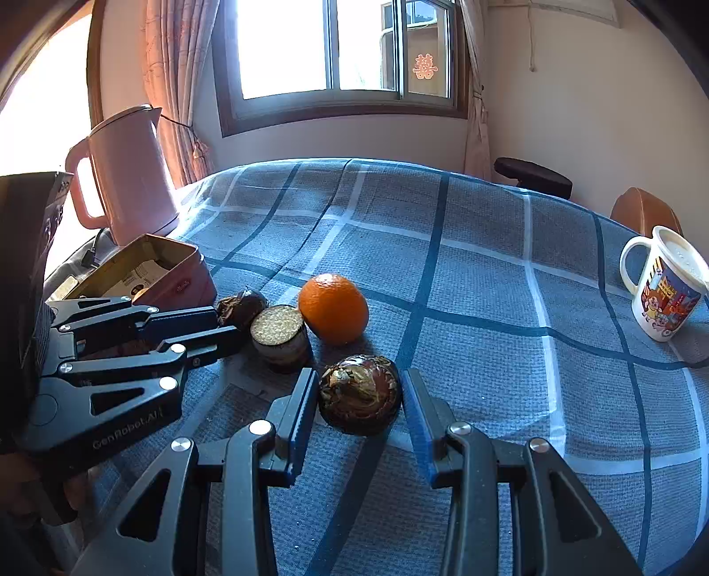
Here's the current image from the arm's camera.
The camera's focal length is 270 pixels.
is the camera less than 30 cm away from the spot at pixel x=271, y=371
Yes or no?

Yes.

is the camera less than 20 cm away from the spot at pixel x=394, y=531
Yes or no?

Yes.

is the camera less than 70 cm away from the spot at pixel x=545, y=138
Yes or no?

No.

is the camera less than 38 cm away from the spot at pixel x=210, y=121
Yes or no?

No.

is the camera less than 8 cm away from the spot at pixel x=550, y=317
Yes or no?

No.

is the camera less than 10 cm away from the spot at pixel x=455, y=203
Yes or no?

No.

